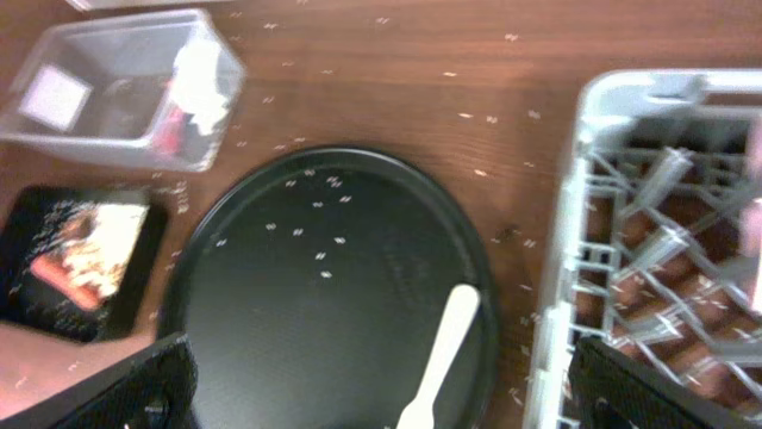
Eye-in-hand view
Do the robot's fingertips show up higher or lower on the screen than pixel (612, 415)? The robot's fingertips are higher in the shot.
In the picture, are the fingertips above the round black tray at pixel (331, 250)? No.
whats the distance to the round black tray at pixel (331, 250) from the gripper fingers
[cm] Distance is 31.0 centimetres.
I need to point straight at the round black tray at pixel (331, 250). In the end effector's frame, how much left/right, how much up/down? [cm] You'd move 5.0 centimetres to the left and 13.0 centimetres down.
